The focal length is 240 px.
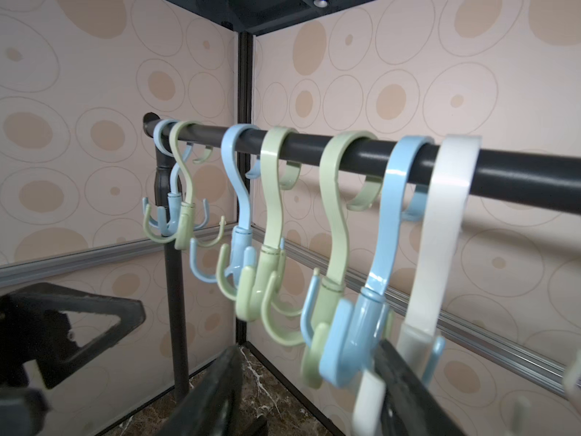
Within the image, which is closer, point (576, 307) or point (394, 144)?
point (394, 144)

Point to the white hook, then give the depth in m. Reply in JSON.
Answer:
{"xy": [438, 242], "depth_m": 0.089}

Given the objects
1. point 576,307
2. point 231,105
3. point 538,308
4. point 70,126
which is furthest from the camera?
point 231,105

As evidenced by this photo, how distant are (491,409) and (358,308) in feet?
1.73

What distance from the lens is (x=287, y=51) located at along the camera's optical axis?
606 mm

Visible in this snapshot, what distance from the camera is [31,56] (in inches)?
17.38

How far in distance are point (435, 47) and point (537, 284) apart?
37.9 centimetres

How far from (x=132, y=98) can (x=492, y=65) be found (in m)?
0.68

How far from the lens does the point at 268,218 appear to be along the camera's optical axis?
0.15 meters

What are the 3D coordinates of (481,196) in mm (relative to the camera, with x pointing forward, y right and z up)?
(95, 79, 8)

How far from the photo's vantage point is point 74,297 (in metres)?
0.18

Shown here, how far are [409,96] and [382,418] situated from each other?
1.537 feet

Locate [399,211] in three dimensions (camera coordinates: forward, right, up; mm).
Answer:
(100, 46, 3)

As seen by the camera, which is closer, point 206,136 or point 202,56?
point 206,136

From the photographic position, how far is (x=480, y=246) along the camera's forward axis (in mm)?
378

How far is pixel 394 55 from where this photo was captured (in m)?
0.43

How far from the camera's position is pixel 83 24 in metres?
0.47

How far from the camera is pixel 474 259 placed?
1.269 feet
